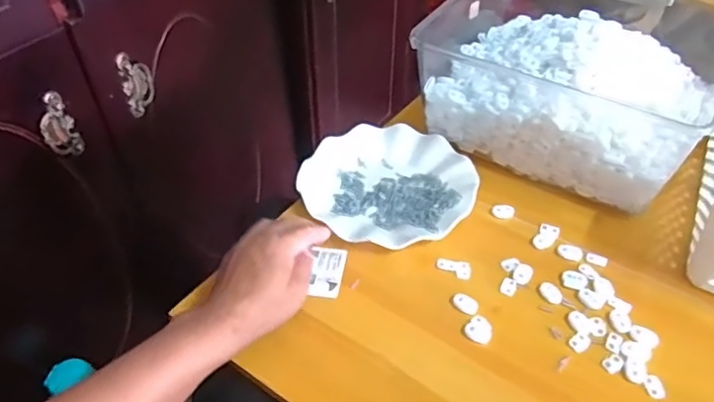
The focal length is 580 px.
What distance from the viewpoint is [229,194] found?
0.967m

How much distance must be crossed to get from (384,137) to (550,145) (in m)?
0.193

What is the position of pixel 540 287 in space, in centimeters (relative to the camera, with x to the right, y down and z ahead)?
(17.3, 8.2, 54.6)

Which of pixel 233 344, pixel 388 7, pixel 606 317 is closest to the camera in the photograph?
pixel 233 344

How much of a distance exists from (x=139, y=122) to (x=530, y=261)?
531mm

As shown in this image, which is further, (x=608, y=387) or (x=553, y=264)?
(x=553, y=264)

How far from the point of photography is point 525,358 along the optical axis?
496mm

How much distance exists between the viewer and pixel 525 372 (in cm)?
48.7

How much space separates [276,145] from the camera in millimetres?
1004

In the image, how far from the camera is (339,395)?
467 mm

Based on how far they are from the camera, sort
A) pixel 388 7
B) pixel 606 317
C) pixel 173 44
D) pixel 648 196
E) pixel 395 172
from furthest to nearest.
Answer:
1. pixel 388 7
2. pixel 173 44
3. pixel 395 172
4. pixel 648 196
5. pixel 606 317

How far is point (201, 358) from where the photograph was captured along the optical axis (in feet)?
1.448

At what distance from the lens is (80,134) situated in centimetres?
70.6

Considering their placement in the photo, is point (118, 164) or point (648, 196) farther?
point (118, 164)

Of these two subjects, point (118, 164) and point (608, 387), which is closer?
point (608, 387)

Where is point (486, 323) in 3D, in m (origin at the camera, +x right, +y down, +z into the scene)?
(0.115, 0.109, 0.516)

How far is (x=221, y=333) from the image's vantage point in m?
0.451

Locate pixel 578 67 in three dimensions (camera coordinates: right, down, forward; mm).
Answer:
(228, -137, 597)

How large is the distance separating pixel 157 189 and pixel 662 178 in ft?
2.141

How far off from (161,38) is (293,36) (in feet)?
0.789

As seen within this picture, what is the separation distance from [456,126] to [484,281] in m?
0.192

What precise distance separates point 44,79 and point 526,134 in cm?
53.0

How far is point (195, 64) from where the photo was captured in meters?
0.809
